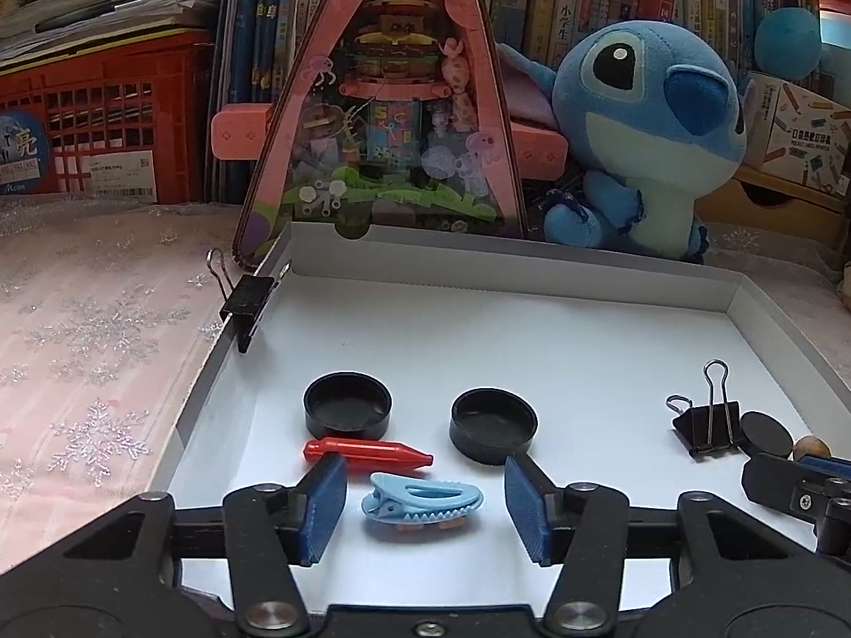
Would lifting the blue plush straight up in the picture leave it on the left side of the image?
No
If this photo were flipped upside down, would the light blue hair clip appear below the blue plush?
No
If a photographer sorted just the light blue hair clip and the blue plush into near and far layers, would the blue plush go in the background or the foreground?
The background
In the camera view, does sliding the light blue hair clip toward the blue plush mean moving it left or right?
Right
